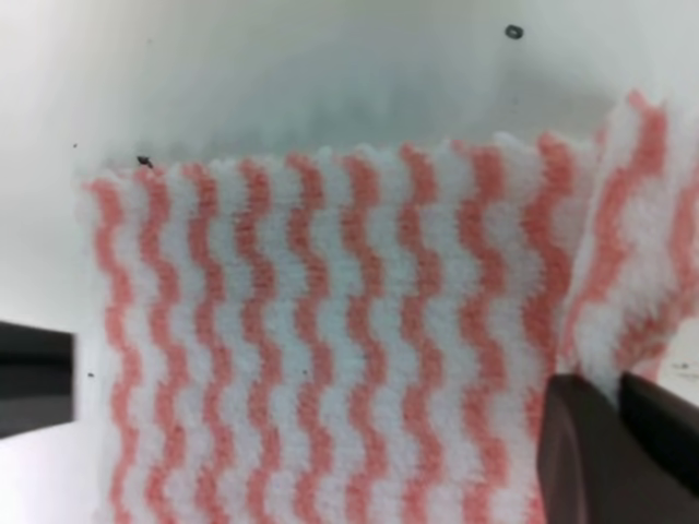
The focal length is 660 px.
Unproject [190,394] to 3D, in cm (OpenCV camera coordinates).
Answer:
(-3.6, 2.7, 16.2)

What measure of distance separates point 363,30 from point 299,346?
3.07 inches

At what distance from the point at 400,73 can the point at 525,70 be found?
0.095 feet

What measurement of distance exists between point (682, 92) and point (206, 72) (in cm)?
11.2

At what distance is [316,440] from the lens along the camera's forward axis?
0.15m

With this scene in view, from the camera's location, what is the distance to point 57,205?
0.18 meters

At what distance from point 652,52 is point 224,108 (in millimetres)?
101

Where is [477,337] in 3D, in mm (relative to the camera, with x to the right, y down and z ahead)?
(30, 12, 142)

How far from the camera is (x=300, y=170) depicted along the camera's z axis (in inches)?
5.98

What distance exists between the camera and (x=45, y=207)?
182mm

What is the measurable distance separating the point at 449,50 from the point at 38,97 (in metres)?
0.11

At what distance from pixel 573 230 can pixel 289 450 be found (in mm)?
79

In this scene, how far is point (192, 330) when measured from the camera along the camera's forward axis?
161 mm

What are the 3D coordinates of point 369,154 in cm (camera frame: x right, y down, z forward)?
(0.7, -2.9, 15.0)

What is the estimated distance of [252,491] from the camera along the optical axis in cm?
15.6

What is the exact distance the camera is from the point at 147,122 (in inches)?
6.87

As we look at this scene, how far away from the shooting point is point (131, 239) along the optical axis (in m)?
0.16

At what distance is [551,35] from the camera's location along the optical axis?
0.15m
